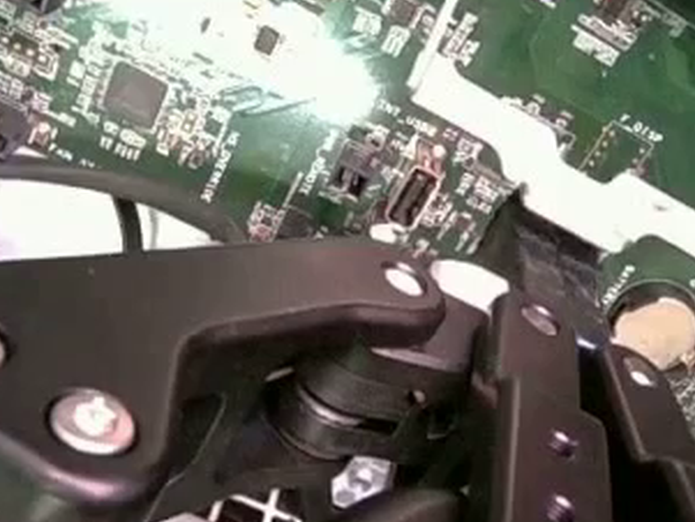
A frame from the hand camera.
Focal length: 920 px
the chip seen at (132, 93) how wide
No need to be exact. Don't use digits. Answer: One centimetre
